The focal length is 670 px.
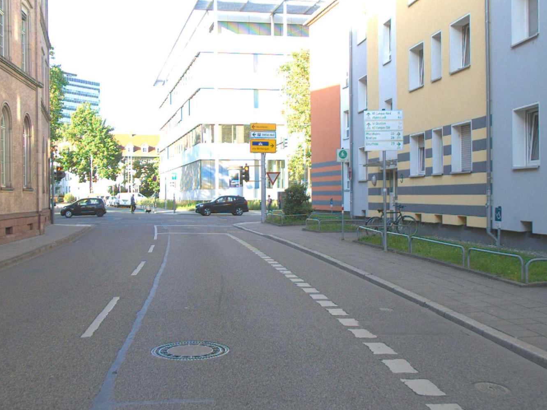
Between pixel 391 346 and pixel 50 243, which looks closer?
pixel 391 346

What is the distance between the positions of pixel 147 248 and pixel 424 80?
10.4m

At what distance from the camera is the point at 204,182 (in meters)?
72.7

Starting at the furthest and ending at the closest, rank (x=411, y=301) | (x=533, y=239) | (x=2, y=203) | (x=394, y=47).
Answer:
(x=394, y=47) > (x=2, y=203) > (x=533, y=239) > (x=411, y=301)

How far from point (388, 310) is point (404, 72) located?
15.6 m

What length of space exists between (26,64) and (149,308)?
19794 mm

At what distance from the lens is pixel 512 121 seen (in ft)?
53.6

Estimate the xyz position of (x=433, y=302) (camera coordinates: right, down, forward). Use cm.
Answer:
(225, 131, 955)

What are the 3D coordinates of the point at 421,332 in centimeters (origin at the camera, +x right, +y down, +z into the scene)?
(165, 136, 759)

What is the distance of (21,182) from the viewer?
2414cm

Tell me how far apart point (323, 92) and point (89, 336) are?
3545cm

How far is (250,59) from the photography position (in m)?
73.9

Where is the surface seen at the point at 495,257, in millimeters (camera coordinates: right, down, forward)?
(4518, 1012, 13906)

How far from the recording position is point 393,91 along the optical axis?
2449cm

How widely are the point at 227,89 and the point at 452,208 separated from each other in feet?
183

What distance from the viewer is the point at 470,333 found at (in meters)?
7.65

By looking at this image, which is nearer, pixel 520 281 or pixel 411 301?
pixel 411 301

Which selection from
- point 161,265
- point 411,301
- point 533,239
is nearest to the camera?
point 411,301

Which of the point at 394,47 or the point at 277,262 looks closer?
the point at 277,262

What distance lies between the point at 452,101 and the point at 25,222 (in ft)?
51.5

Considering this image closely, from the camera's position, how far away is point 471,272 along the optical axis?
12.4m

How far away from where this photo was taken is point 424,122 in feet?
71.0

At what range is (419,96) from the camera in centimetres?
2203
